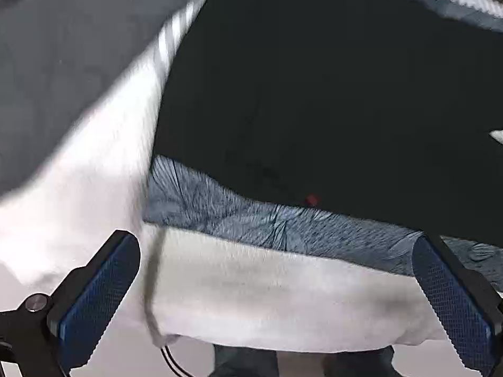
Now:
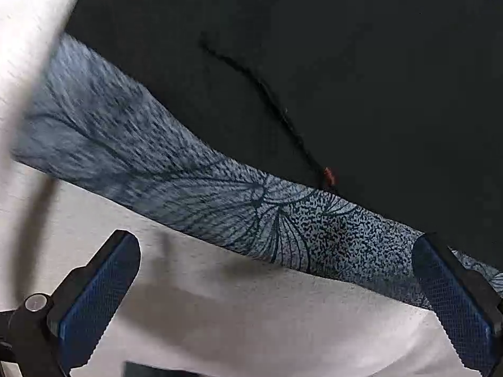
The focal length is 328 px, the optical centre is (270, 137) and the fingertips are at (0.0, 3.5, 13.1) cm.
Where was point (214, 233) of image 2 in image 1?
[252, 240]
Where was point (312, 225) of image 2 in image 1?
[305, 229]
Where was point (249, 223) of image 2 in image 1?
[270, 232]
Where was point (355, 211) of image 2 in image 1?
[331, 217]
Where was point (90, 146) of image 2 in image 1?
[184, 209]
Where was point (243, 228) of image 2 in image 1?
[266, 235]
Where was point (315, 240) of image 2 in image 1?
[308, 236]
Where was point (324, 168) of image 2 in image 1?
[307, 196]
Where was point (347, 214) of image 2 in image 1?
[325, 219]
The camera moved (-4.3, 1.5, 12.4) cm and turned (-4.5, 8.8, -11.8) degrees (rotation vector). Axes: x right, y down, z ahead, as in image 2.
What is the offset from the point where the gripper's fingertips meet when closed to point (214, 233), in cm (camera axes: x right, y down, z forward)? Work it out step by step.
Same point in image 1: (252, 240)
Lens distortion: too large to triangulate
Estimated depth ≈ 12.5 cm
Right of the camera ≈ -2.2 cm
Down from the camera ≈ 3.8 cm
From the fingertips = (right, down, depth) - fingertips = (-2.2, 3.8, 12.5) - (0.0, 3.5, 13.1) = (-2.2, 0.3, -0.6) cm
Between the fingers? maybe
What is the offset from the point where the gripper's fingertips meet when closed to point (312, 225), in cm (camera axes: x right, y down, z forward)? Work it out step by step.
Same point in image 1: (305, 229)
Lens distortion: small
Corrected for the turn = (305, 229) rotated by (4.5, -8.8, 11.8) degrees = (238, 202)
Shift in x = 238 - 312 = -74 px
Pixels from centre = 238 - 270 = -32 px
Depth = (focal length * move right - pixels from centre * move ahead) / shift = (328 * (-4.3) - (-32) * 12.4) / (-74) = (-1410.4 - (-396.8)) / (-74) = -1013.6 / (-74) = 13.7 cm
Right of the camera ≈ 1.8 cm
Down from the camera ≈ 3.8 cm
From the fingertips = (right, down, depth) - fingertips = (1.8, 3.8, 13.7) - (0.0, 3.5, 13.1) = (1.8, 0.3, 0.6) cm
Between the fingers? yes
